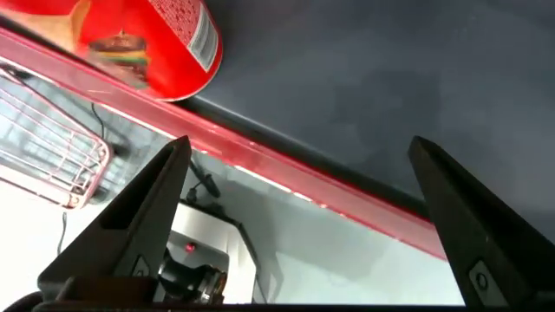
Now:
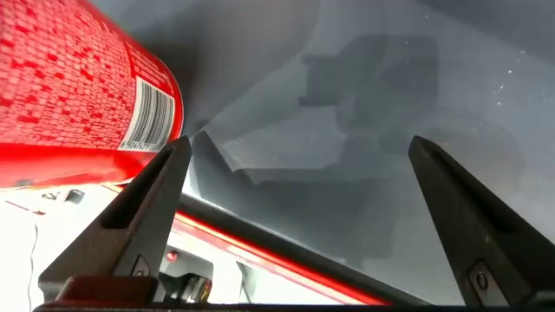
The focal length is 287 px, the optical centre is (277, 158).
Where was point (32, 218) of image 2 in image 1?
[61, 211]
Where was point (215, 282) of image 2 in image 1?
[229, 275]
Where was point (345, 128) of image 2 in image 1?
[344, 63]
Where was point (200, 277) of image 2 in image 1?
[216, 271]
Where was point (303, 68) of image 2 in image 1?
[311, 18]
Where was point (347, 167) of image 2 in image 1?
[345, 92]
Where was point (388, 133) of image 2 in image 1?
[378, 67]
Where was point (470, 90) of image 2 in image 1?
[443, 34]
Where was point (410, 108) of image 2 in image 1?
[395, 48]
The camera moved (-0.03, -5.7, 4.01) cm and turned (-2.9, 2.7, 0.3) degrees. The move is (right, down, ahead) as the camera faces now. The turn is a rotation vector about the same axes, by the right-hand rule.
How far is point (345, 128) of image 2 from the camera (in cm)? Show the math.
Match in image 1: (344, 63)
Lens distortion: small
Corrected for the turn = (344, 63) rotated by (2.9, -2.7, -0.3) degrees = (330, 47)
Shift in y = 47 - 128 = -81 px
Pixels from centre = 47 - 158 = -111 px
Depth = (focal length · move down - pixels from centre · move ahead) / shift = (287 · (-5.7) - (-111) · 4.01) / (-81) = (-1635.9 - (-445.11)) / (-81) = -1190.79 / (-81) = 14.7 cm
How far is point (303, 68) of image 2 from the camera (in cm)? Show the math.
Match in image 1: (311, 18)
Lens distortion: small
Corrected for the turn = (311, 18) rotated by (2.9, -2.7, -0.3) degrees = (297, 0)
Shift in y = 0 - 68 = -68 px
Pixels from centre = 0 - 158 = -158 px
Depth = (focal length · move down - pixels from centre · move ahead) / shift = (287 · (-5.7) - (-158) · 4.01) / (-68) = (-1635.9 - (-633.58)) / (-68) = -1002.32 / (-68) = 14.7 cm
